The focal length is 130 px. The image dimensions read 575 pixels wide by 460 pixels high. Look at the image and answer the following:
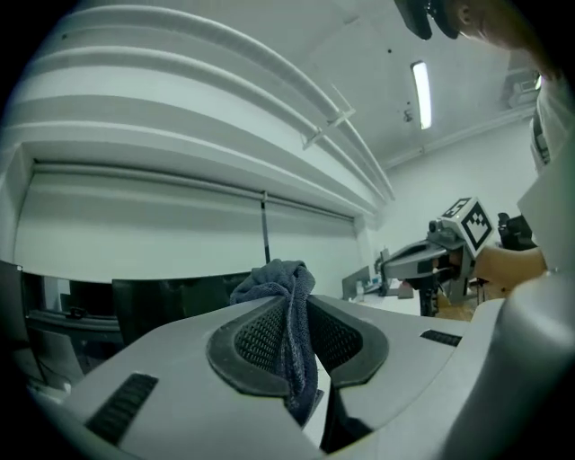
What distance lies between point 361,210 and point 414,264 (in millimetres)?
2268

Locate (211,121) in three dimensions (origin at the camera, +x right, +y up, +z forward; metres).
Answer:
(-0.454, 0.618, 0.594)

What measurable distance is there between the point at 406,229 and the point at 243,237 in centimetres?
301.5

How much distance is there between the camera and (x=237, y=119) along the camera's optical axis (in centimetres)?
67.5

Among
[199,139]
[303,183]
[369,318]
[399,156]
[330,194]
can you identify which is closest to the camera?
[369,318]

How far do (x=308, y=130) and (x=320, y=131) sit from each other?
89 millimetres

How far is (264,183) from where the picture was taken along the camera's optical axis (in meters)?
0.97

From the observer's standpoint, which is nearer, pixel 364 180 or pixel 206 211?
pixel 206 211

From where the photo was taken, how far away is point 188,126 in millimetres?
557

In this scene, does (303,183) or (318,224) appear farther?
(318,224)

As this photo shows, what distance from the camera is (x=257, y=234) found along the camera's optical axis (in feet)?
3.22

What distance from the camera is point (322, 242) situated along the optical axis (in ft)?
4.96

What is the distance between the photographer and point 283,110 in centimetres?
62.6

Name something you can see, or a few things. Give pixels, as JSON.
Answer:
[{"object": "dark monitor", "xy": [166, 301]}, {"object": "cloth", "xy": [289, 323]}]

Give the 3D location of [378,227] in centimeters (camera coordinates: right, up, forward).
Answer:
(193.7, 3.2, 270.4)

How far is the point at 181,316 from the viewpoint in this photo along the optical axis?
0.874 ft

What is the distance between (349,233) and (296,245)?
3.964 ft

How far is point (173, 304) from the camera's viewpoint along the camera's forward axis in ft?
0.86
